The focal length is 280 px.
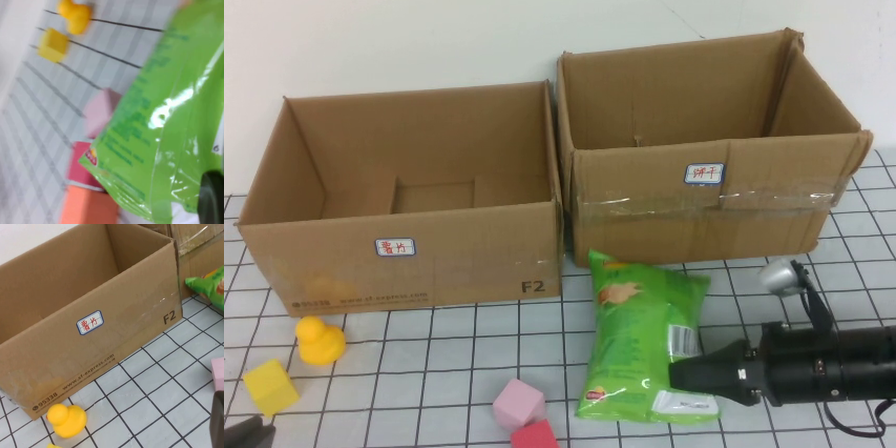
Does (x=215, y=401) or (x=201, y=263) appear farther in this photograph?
(x=201, y=263)

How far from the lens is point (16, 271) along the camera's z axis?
510 millimetres

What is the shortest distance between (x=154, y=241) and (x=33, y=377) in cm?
27.6

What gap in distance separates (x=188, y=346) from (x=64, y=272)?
279mm

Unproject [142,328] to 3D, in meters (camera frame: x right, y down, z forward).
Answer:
(0.050, -0.013, 0.455)

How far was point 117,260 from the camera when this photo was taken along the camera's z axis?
595mm

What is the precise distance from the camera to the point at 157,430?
0.372 meters

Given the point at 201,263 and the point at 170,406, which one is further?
the point at 201,263

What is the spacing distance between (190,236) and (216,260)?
0.099 meters

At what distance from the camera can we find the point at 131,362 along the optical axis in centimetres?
46.6

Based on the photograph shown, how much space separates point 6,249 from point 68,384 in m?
0.264

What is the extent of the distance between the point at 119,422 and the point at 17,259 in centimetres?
32.6

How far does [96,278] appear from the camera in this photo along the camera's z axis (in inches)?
23.77

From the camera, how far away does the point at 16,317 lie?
0.554 m

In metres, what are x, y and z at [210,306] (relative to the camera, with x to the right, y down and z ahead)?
(0.180, -0.054, 0.510)

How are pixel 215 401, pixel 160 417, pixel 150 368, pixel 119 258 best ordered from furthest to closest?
pixel 119 258, pixel 150 368, pixel 160 417, pixel 215 401

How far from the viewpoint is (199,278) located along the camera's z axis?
20.08 inches

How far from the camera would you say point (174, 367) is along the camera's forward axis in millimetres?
435

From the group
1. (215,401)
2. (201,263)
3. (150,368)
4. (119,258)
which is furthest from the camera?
(119,258)

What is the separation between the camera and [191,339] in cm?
46.8

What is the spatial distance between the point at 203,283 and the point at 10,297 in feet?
1.140

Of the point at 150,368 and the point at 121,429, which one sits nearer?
the point at 121,429

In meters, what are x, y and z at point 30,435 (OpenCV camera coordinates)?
(-0.120, 0.147, 0.421)
